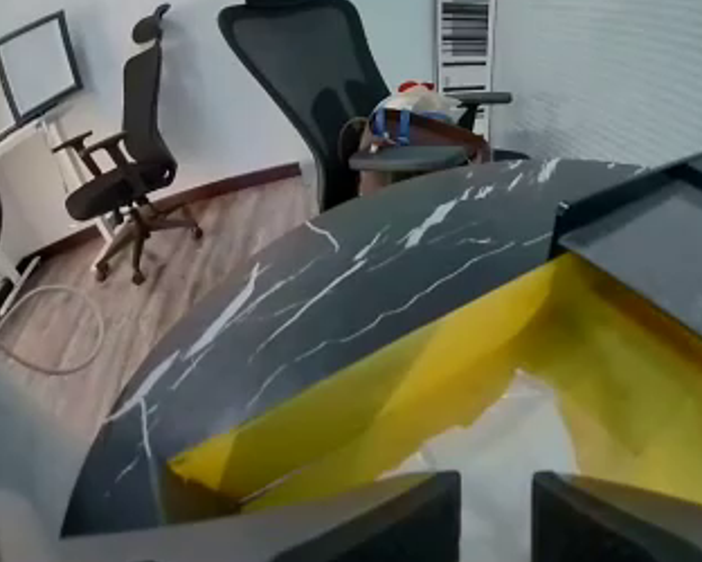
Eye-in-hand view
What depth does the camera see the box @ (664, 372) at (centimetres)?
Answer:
Approx. 11.5 cm.
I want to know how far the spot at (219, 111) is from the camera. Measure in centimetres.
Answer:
Approx. 190.5 cm.
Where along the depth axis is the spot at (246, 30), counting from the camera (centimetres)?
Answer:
Approx. 73.5 cm.
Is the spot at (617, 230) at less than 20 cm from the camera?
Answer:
Yes.
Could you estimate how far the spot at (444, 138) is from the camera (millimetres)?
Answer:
Approx. 765 mm.
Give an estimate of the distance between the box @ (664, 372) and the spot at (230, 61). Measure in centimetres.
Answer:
Approx. 219.8 cm.
